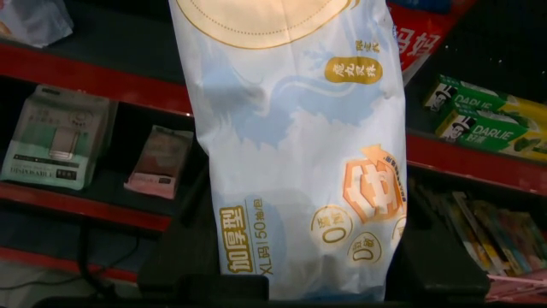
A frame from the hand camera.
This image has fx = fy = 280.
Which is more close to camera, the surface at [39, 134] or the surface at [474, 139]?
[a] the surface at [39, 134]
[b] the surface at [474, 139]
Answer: b
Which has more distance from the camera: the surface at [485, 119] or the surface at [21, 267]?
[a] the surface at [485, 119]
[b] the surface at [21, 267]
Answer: b
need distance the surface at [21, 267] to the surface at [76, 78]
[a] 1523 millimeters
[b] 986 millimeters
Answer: b
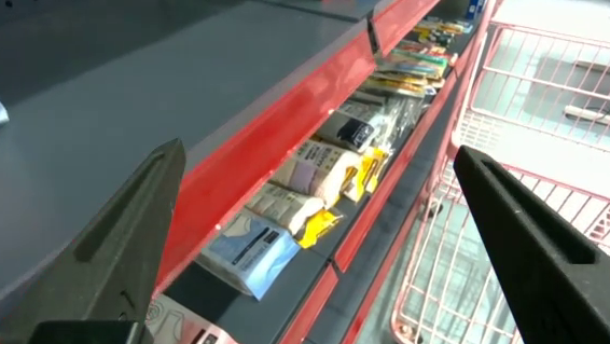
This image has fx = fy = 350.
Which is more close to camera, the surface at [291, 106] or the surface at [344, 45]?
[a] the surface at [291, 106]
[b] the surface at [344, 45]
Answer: a
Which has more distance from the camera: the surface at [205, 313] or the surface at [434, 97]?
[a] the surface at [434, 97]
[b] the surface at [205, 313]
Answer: a
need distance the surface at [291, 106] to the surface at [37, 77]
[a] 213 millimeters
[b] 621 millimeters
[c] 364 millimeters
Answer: a
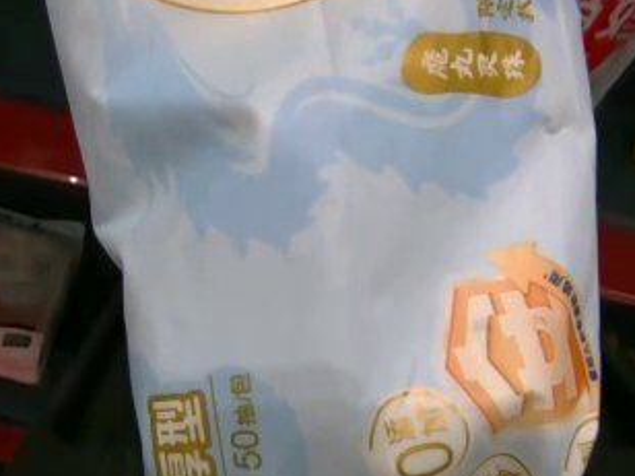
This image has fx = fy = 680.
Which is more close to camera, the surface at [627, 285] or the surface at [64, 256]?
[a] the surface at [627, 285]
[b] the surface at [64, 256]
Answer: a
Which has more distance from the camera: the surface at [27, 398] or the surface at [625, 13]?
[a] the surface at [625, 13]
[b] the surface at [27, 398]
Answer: b
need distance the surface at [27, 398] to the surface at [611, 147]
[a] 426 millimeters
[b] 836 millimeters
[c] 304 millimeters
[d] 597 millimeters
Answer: d
